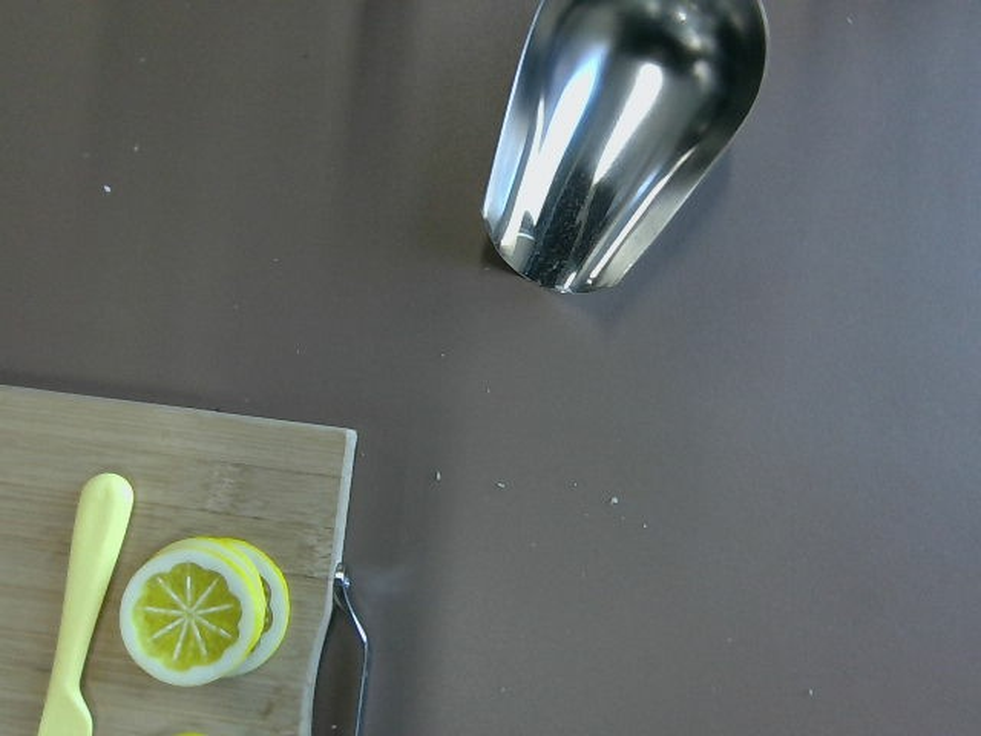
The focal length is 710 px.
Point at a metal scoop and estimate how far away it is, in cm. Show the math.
Position in the image: (632, 92)
Edge pixels: (507, 107), (715, 159)
Size in pixels = √((715 - 507)² + (159 - 107)²) = 214 px
True size ≈ 9.1 cm
Depth = focal length · true size / size in pixels = 710 · 9.1 / 214 = 30.2 cm
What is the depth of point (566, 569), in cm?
32.4
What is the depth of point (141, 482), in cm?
31.3
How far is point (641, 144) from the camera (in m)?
0.306
